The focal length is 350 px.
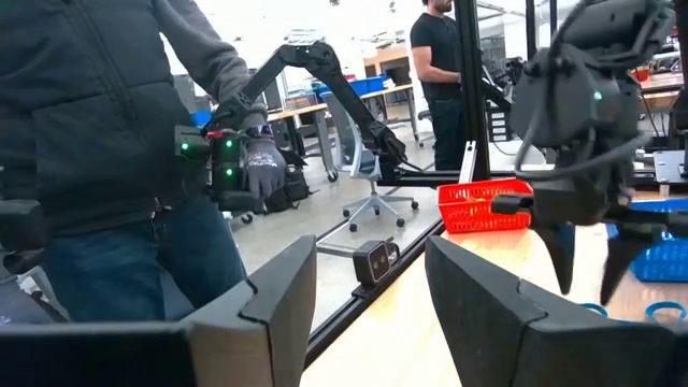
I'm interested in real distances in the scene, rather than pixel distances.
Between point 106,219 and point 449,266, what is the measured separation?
0.639m

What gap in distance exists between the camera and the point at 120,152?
1.794 ft

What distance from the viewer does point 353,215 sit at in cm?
301.4

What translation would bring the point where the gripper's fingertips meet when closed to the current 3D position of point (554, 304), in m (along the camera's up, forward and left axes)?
(-0.002, -0.047, -0.027)

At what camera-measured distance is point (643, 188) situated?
1.976 feet

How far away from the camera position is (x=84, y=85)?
0.509 meters

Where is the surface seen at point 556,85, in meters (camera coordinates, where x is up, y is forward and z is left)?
(0.082, 0.272, -0.168)

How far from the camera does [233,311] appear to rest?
0.062 metres

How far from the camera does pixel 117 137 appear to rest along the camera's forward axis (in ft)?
1.783

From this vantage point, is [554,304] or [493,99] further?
[493,99]

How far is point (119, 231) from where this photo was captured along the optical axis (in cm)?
59.4

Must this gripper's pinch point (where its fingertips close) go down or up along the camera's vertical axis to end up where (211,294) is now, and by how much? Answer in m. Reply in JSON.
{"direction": "down", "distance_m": 0.193}

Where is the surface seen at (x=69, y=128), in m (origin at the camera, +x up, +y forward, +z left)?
(0.091, 0.510, 0.401)

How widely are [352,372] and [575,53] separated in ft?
1.100

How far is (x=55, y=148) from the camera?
0.508 meters

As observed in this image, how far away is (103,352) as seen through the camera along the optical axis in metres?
0.035

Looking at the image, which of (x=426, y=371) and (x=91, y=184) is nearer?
(x=426, y=371)

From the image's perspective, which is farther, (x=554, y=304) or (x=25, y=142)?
(x=25, y=142)

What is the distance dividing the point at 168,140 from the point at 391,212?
8.513 ft

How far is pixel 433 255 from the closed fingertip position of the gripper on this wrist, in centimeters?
1.9

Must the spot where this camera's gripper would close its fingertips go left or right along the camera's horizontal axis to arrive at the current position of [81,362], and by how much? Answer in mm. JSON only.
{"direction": "left", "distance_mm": 37}

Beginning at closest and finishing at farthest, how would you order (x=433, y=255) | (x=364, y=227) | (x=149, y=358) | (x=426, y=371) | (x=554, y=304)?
(x=149, y=358) < (x=554, y=304) < (x=433, y=255) < (x=426, y=371) < (x=364, y=227)

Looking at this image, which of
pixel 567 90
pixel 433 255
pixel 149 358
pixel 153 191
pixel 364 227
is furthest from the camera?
pixel 364 227

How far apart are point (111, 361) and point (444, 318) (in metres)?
0.077

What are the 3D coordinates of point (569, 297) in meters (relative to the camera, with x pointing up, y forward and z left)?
(-0.117, 0.381, -0.249)

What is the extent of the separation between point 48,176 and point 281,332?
611mm

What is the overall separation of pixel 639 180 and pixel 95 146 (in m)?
0.906
